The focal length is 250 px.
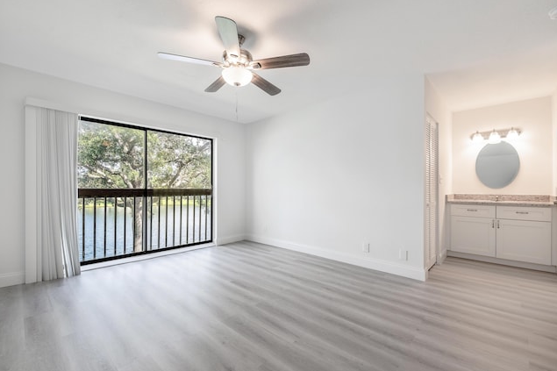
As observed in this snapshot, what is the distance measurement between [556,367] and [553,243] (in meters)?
2.53

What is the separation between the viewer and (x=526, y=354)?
164 centimetres

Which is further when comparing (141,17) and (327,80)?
(327,80)

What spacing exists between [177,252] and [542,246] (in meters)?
5.30

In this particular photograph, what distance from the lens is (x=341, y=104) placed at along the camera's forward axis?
147 inches

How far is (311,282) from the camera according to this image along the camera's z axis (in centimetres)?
290

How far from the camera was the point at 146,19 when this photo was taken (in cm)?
207

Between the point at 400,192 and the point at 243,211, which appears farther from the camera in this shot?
the point at 243,211

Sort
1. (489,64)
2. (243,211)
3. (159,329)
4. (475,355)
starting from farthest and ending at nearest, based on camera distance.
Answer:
(243,211) → (489,64) → (159,329) → (475,355)

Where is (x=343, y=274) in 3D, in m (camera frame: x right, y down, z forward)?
(0.83, 1.13, 3.18)

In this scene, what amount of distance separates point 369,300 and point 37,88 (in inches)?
176

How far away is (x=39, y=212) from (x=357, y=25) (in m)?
3.97

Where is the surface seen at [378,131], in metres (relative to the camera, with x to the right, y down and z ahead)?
(1.35, -0.73, 3.36)

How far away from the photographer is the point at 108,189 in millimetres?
3678

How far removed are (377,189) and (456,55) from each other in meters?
1.67

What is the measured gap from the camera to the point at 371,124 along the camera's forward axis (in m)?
3.43

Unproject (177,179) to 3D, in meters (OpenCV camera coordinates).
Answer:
(-1.81, -0.11, 4.49)

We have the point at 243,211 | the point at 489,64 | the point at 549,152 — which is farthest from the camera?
the point at 243,211

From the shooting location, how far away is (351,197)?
3640 mm

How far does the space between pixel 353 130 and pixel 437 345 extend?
8.81 feet

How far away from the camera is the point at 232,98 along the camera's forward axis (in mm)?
3837

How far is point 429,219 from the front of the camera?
10.7 ft

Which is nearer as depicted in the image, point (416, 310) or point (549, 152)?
point (416, 310)
